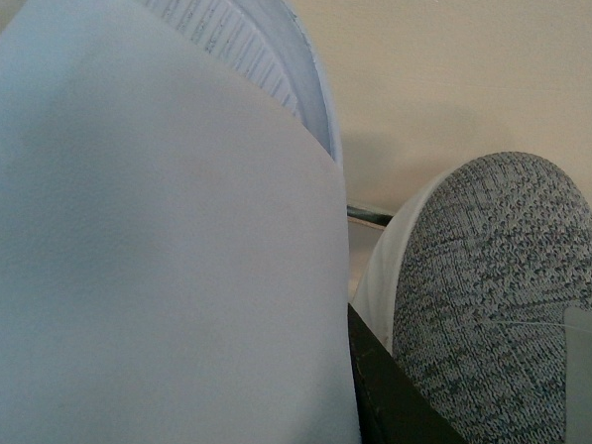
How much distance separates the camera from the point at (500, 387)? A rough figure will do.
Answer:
9 cm
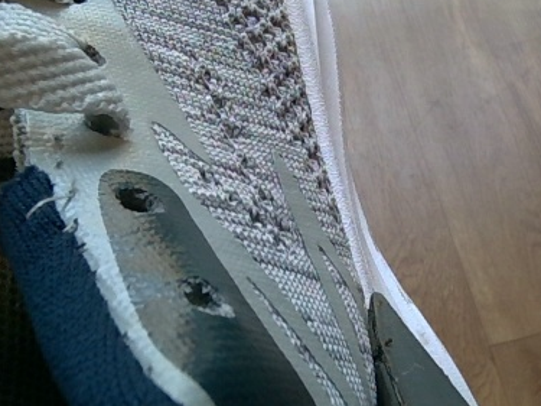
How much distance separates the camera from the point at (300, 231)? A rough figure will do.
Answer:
8 cm
